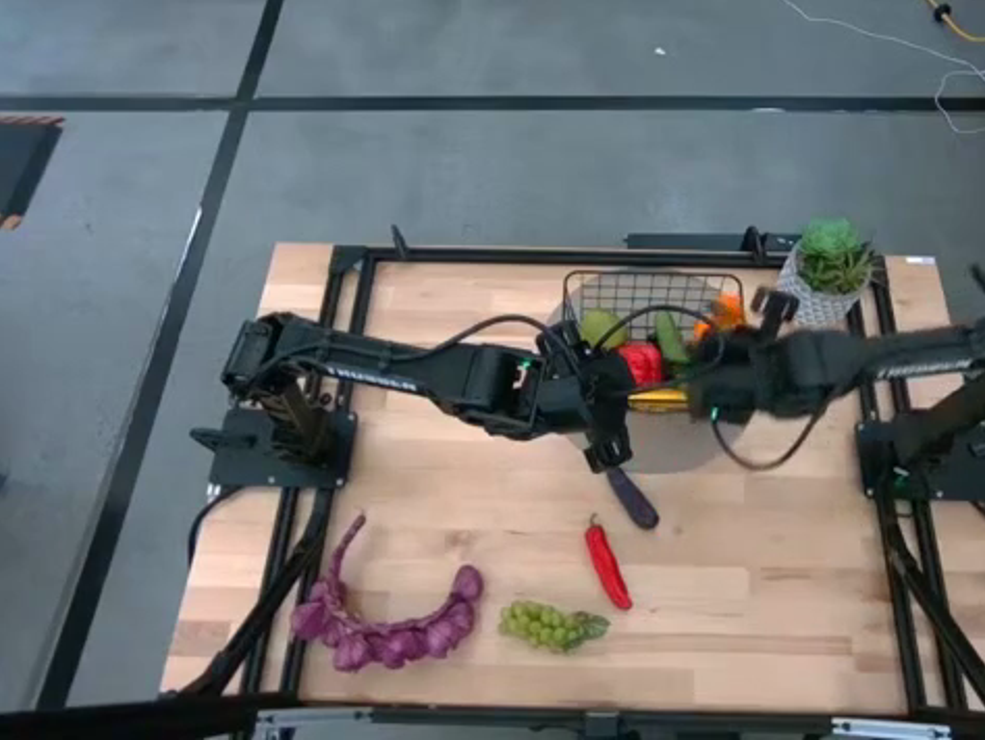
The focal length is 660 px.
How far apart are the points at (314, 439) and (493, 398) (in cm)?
39.9
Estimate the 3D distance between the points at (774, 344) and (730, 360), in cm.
9.1
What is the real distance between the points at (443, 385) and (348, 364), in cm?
9.4
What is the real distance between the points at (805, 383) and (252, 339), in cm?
56.5
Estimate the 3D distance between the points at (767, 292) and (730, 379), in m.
0.147
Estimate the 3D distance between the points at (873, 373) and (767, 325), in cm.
17.9
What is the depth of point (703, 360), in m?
0.805
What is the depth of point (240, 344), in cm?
68.1
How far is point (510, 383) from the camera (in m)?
0.649
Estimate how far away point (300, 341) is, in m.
0.633
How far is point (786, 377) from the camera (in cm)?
68.2
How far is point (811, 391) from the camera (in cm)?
66.8
